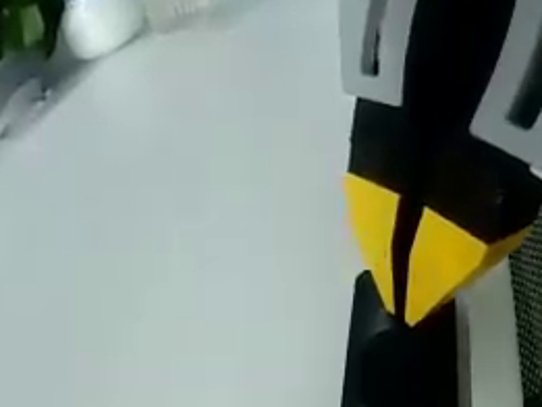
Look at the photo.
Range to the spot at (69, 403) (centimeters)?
17.3 cm.
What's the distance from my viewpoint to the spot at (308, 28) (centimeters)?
42.2 cm.
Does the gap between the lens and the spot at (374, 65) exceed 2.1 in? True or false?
True.
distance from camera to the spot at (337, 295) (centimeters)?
17.5 cm.
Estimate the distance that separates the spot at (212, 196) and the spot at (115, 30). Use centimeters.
42.3 cm.
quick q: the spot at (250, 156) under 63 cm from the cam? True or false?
True.
